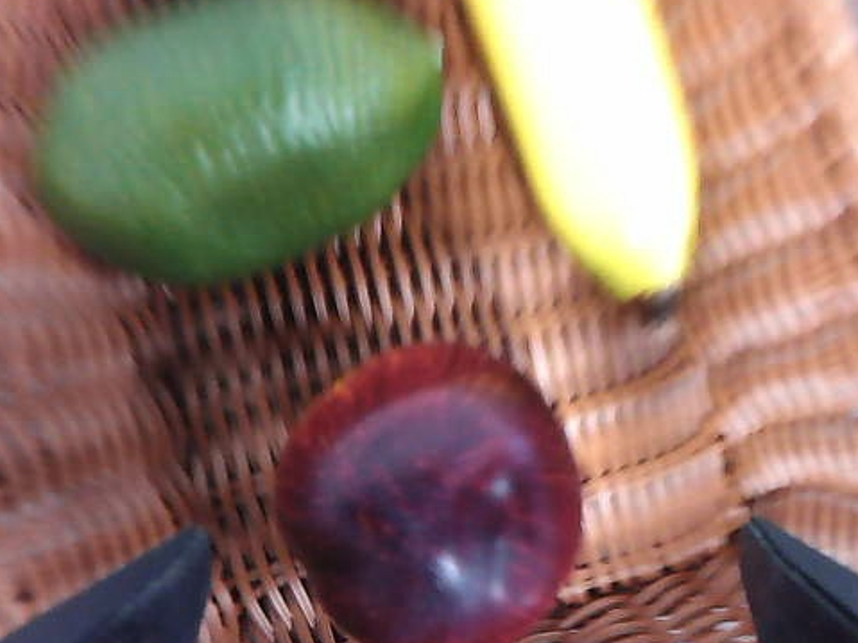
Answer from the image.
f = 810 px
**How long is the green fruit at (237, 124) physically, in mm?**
88

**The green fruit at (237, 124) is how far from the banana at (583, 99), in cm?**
7.4

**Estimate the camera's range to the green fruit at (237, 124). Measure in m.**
0.156

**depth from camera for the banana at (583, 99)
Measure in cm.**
18.0

